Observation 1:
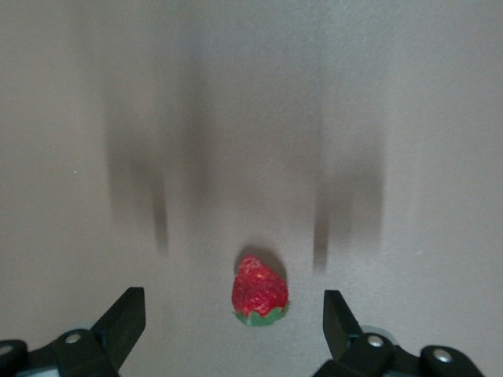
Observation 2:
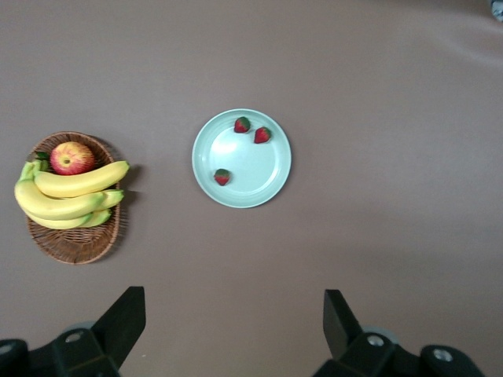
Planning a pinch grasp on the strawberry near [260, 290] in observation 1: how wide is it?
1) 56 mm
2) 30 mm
2
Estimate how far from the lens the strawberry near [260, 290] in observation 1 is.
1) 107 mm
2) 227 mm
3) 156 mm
3
